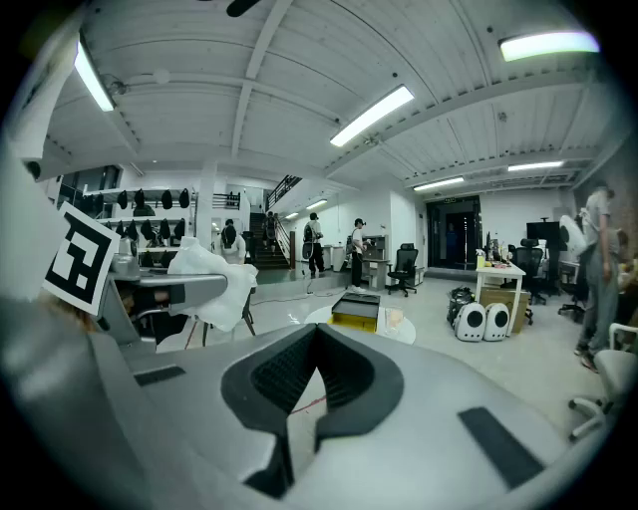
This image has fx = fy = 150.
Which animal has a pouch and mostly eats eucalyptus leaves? The koala has a pouch and feeds mainly on eucalyptus leaves.
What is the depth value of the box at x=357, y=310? Approx. 2.1 feet
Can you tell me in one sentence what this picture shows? It's a wide fisheye view past a gripper's jaws into a bright white workshop or office, with several people standing around among chairs and tables.
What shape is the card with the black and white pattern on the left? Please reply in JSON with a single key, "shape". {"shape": "square"}
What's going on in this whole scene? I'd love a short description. The view looks over a grey gripper with dark, textured jaw pads into a large indoor space with a white ceiling and long bright lights. A few people are standing in the room, with office chairs, a white table and a staircase around them. Shelves holding rows of dark items line the left side.
